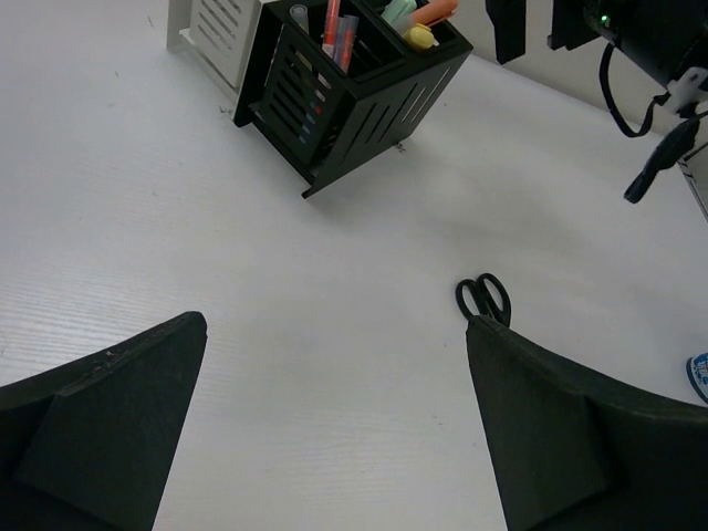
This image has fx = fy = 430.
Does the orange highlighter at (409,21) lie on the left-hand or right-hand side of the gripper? right
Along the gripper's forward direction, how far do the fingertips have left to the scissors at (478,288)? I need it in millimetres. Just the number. 191
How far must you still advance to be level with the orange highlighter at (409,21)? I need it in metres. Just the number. 0.348
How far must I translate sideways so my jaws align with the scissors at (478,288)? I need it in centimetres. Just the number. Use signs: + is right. 13.8
